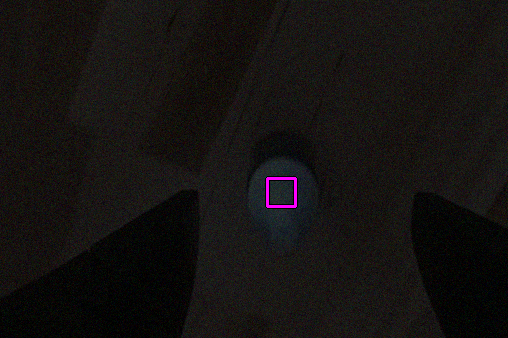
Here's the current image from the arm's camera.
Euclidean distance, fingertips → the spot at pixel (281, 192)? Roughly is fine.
1 cm.
